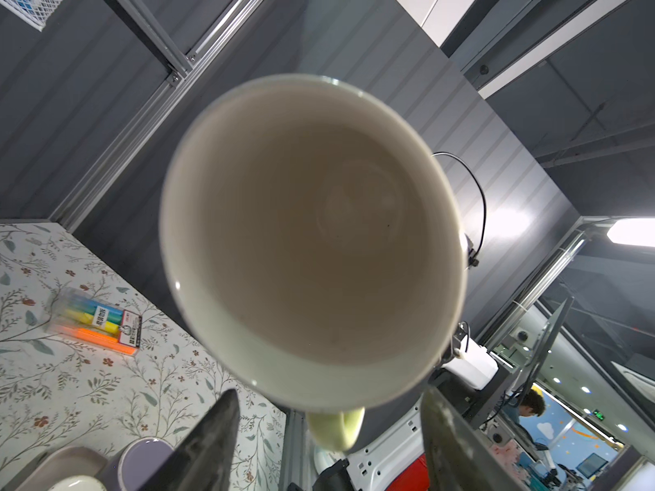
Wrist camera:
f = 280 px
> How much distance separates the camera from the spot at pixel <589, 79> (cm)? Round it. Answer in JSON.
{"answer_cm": 227}
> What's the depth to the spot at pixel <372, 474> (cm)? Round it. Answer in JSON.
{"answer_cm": 44}
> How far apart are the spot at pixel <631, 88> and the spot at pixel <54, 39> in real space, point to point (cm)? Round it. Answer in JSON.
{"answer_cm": 328}
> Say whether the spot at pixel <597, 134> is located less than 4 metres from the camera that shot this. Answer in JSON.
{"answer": true}
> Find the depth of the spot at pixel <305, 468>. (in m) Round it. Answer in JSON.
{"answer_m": 0.60}
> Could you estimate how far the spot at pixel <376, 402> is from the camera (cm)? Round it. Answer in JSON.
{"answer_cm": 7}
